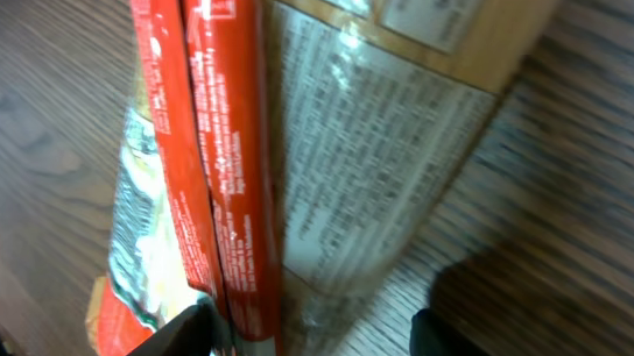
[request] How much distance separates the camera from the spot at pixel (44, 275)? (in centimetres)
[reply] 21.3
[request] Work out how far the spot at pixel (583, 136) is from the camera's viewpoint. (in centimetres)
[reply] 7.4
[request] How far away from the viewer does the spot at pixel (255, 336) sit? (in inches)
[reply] 3.3
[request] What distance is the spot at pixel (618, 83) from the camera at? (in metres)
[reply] 0.070
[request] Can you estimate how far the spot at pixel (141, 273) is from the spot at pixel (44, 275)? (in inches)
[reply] 6.1
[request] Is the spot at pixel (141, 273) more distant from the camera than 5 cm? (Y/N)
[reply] Y
